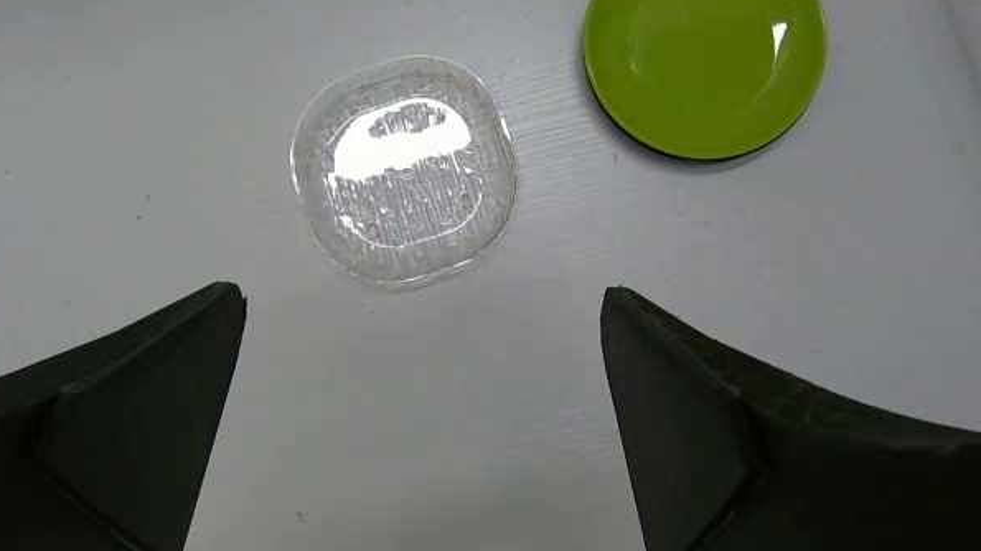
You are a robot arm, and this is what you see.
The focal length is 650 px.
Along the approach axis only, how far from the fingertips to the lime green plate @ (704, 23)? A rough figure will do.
29 centimetres in the pointing direction.
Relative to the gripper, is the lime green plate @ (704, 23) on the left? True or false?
false
